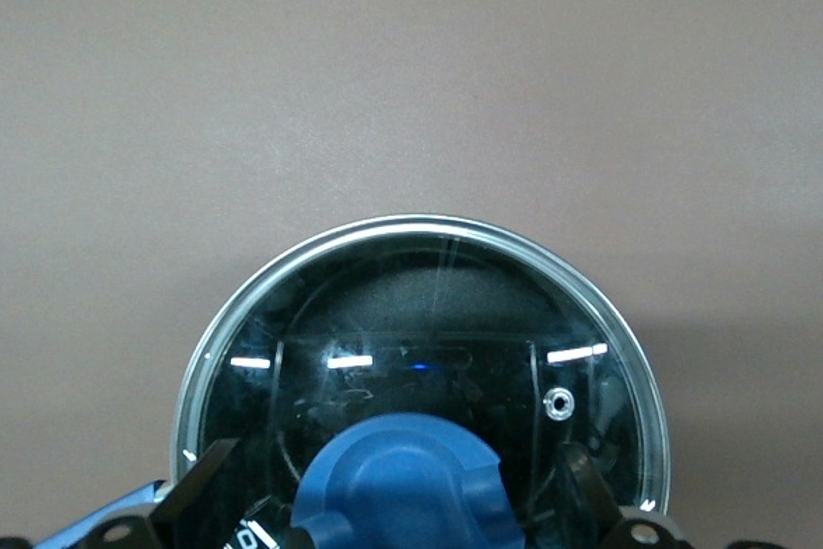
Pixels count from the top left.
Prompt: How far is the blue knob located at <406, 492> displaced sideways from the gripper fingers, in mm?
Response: 3 millimetres right

